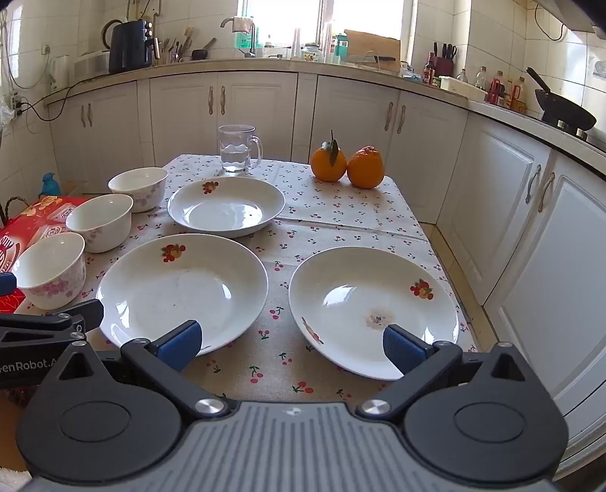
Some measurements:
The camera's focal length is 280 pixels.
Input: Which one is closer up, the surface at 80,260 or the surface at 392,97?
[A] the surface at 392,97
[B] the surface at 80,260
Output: B
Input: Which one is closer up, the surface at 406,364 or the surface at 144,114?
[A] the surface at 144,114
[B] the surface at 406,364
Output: B
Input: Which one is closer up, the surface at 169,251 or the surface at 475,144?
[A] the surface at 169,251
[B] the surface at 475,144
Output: A
